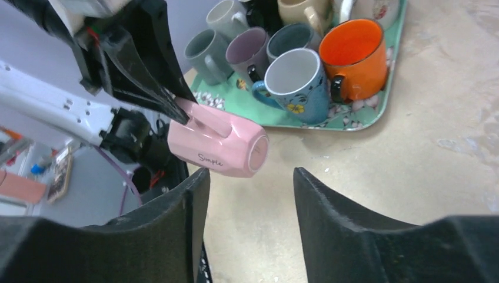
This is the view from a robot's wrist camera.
Input: Suppose the image is cut down the middle and the two halves trade places. Would the part of the tray at pixel (352, 117) then sit in the left-hand half?
Output: Yes
Input: If my eyes are on the yellow flower at pixel (295, 108) and I'm where the camera is, should I glance right or left to spot the pink mug at pixel (220, 142)?
Output: Left
